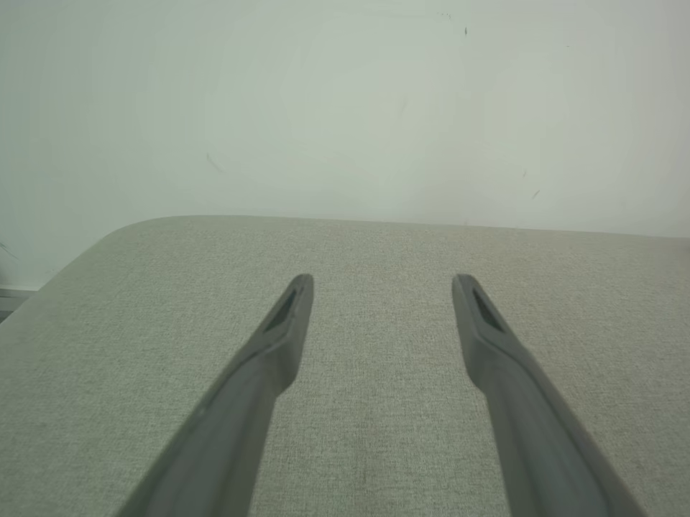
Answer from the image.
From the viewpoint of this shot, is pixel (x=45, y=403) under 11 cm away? No.
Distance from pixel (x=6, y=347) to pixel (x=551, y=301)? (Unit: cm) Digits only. 46.6
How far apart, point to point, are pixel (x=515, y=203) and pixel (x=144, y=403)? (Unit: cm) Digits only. 60.9
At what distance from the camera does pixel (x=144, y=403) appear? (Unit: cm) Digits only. 23.9
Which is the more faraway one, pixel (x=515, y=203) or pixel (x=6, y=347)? pixel (x=515, y=203)
